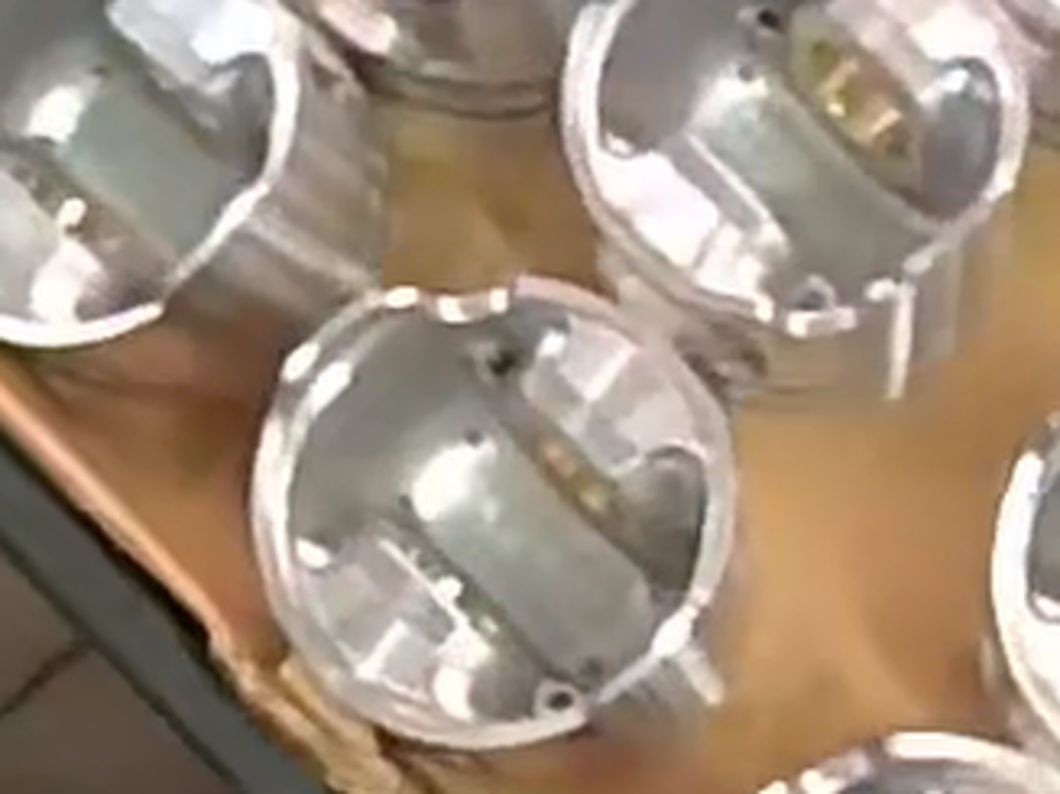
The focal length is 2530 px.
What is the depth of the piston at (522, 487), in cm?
63.4
